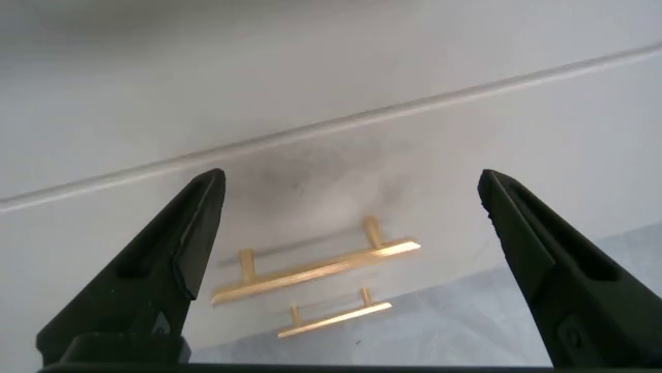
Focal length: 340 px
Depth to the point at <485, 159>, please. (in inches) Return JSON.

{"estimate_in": 9.3}

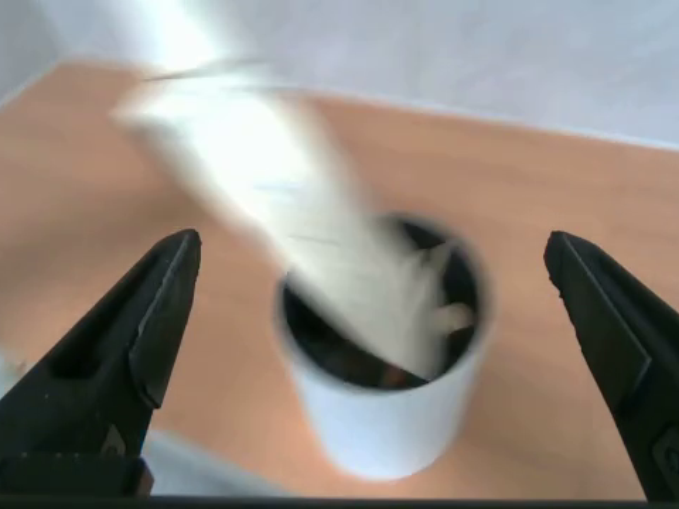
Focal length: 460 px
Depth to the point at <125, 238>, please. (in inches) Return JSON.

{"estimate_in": 27.0}

